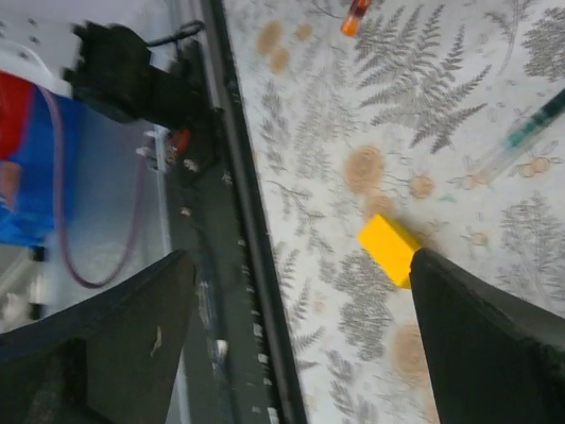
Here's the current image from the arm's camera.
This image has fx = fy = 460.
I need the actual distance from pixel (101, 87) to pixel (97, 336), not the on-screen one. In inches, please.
17.1 inches
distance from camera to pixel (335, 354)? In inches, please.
14.0 inches
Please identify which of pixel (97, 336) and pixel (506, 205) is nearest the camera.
Pixel (97, 336)
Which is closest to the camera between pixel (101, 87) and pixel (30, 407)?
Pixel (30, 407)
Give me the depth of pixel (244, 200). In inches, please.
18.7 inches
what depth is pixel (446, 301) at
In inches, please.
4.4 inches
